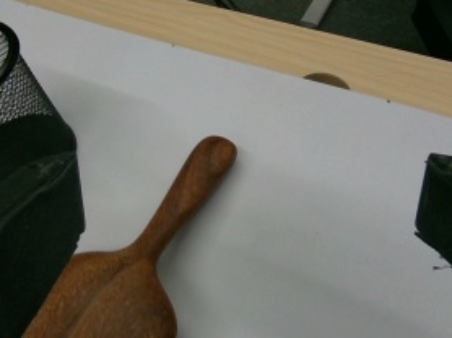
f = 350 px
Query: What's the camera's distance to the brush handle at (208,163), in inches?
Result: Approx. 9 in.
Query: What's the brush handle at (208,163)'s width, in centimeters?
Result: Approx. 2 cm.
